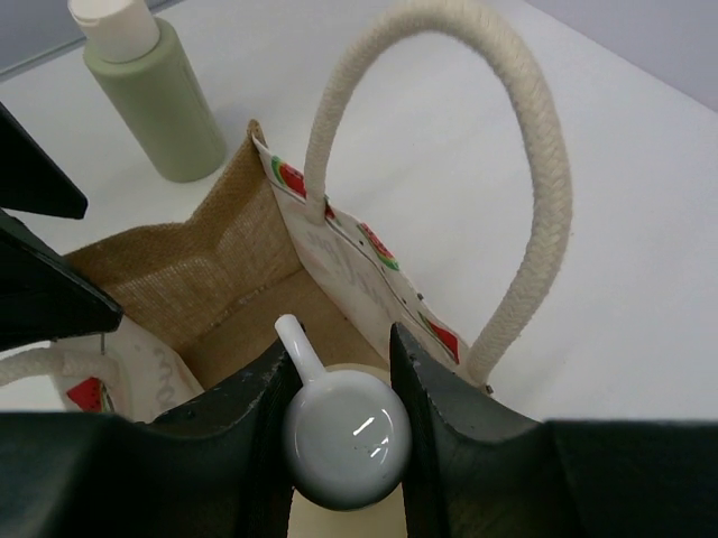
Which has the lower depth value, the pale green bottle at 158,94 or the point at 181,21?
the pale green bottle at 158,94
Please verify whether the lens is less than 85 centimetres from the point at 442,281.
yes
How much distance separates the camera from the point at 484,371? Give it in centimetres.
15.9 centimetres
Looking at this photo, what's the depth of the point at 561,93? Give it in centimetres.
45.2 centimetres
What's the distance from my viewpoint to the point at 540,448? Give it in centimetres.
4.0 centimetres
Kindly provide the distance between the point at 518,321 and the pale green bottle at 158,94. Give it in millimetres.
317 millimetres
